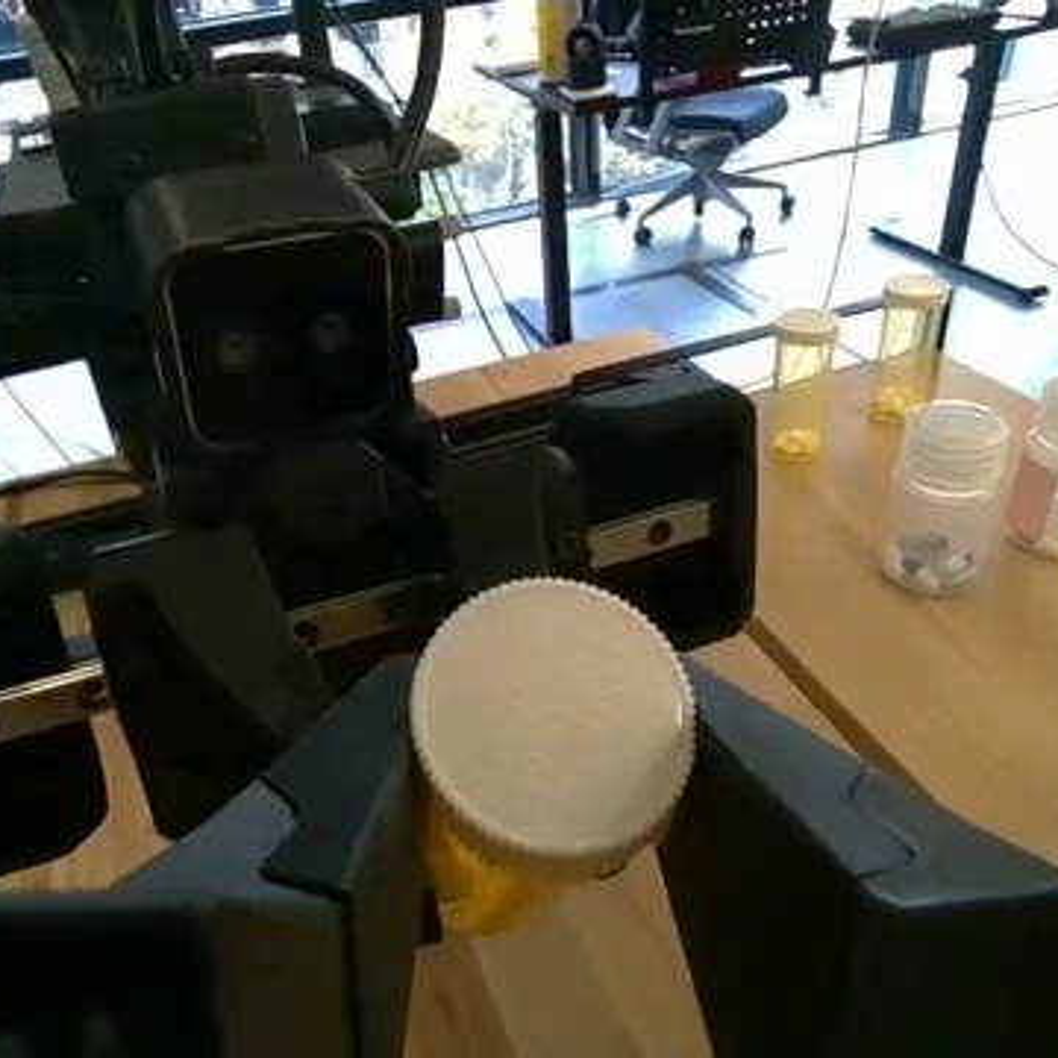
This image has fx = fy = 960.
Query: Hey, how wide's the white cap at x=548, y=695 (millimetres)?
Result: approximately 25 mm
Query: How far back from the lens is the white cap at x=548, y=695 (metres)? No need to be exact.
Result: approximately 0.09 m
